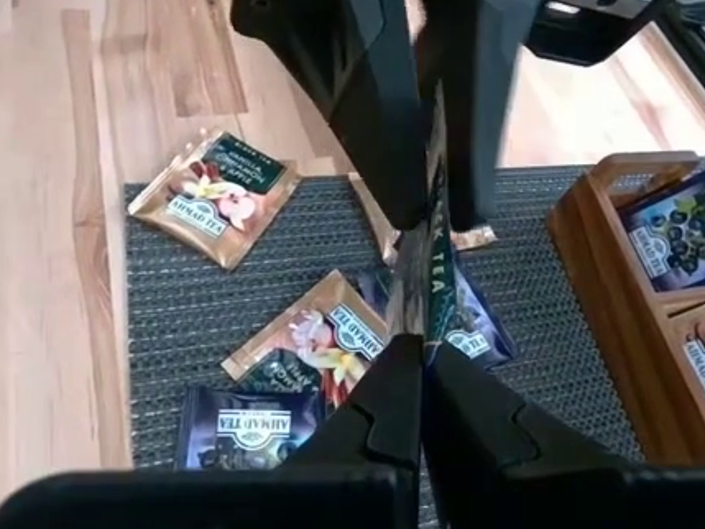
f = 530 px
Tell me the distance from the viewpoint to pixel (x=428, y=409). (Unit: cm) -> 9 centimetres
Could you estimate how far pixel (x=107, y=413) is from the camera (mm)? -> 237 millimetres
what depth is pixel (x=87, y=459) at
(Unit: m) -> 0.23 metres
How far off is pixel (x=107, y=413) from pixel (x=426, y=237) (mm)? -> 190 millimetres
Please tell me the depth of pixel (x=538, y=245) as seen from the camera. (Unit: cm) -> 33 centimetres
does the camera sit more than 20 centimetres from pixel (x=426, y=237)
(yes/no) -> no
